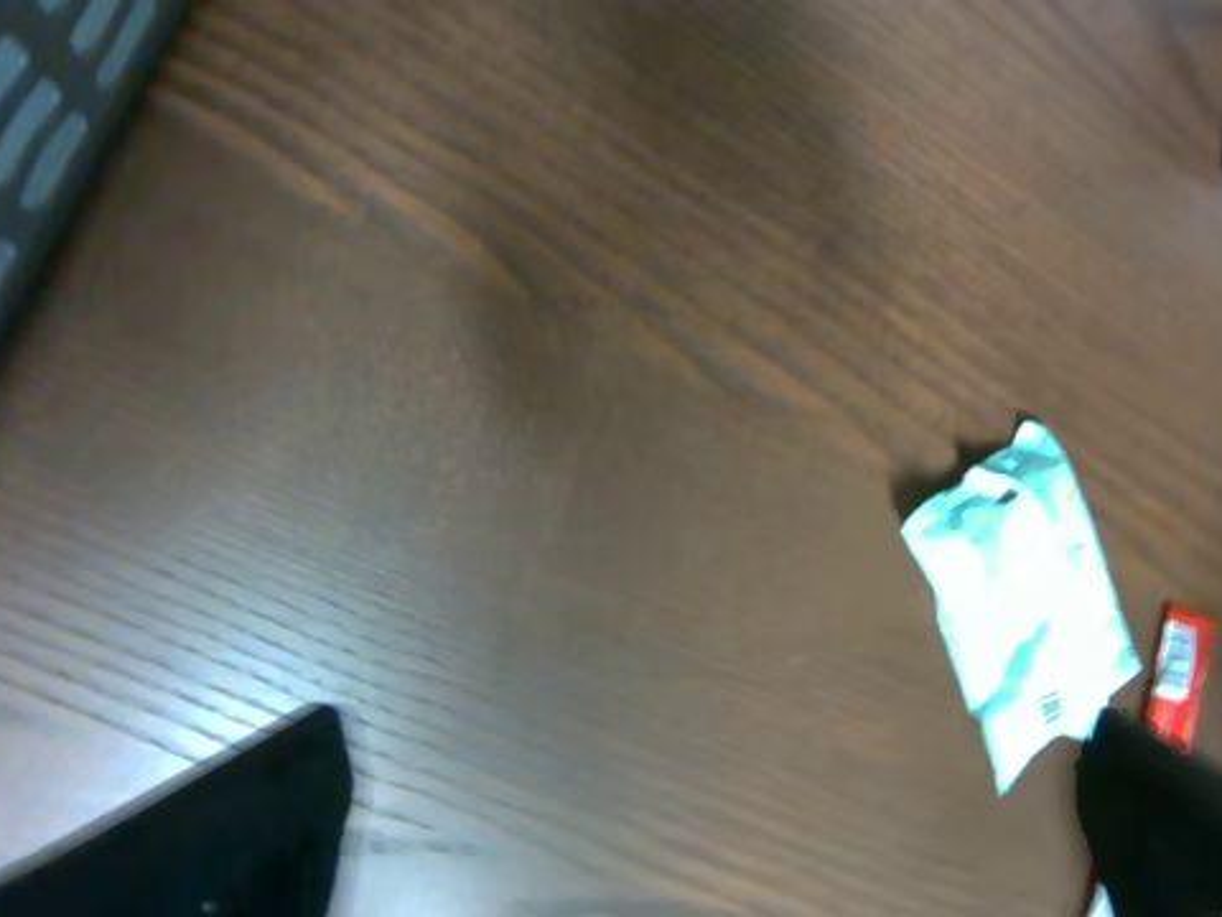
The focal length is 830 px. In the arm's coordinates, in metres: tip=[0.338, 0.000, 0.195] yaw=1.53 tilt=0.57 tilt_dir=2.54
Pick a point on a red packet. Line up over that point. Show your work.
Red packet: pixel (1190, 627)
Spot straight below the gripper: (509, 565)
Error right in the picture ~ 0.309 m
Error up in the picture ~ -0.035 m
Picture right, in the arm's axes = (cos(yaw), sin(yaw)) = (cos(1.53), sin(1.53)) = (0.041, 0.999)
Picture up, in the arm's axes = (-sin(yaw), cos(yaw)) = (-0.999, 0.041)
Move = error right * picture right + error up * picture up = 0.309 * (0.041, 0.999) + (-0.035) * (-0.999, 0.041) = (0.048, 0.307) m
New position = tip + move = (0.338, 0.000) + (0.048, 0.307) = (0.386, 0.307) m
Distance to move = sqrt(0.048**2 + 0.307**2) = 0.311 m
Lined up already (within 0.02 m)? 0.311 >= 0.02, so no
